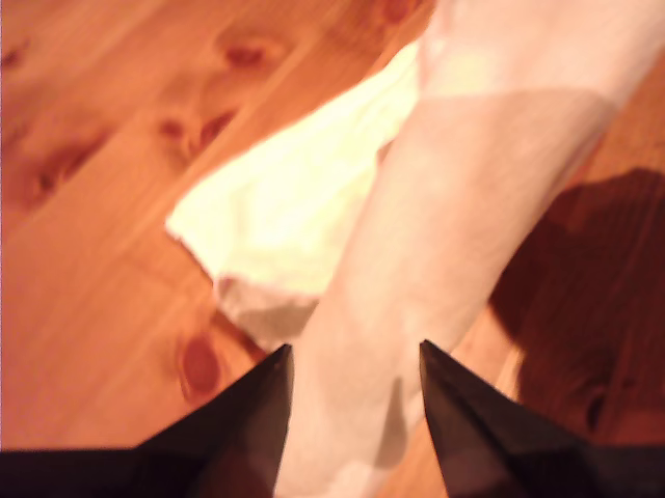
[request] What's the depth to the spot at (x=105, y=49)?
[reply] About 27 centimeters from the camera.
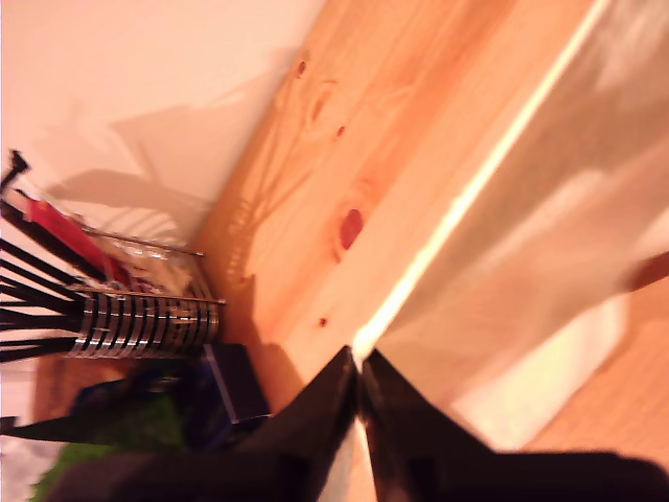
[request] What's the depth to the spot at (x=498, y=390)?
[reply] About 32 centimeters from the camera.
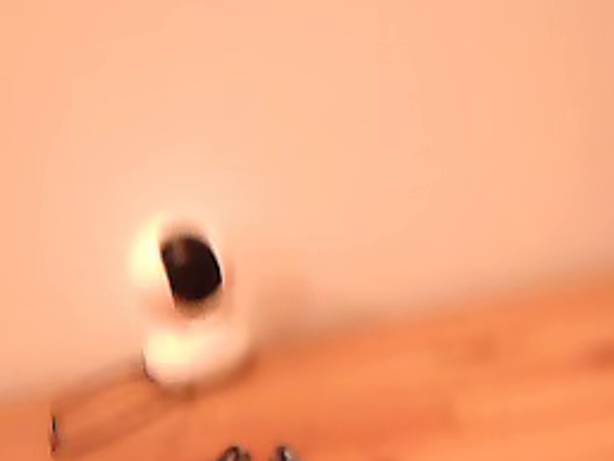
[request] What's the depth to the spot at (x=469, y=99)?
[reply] About 76 centimeters from the camera.
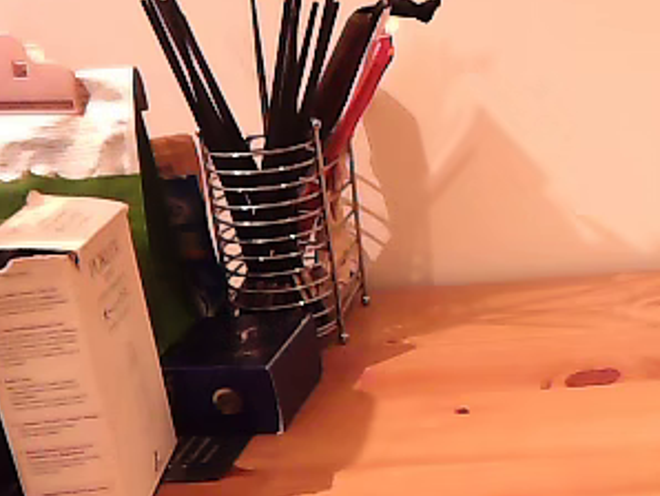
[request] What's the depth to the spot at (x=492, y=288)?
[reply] About 81 centimeters from the camera.
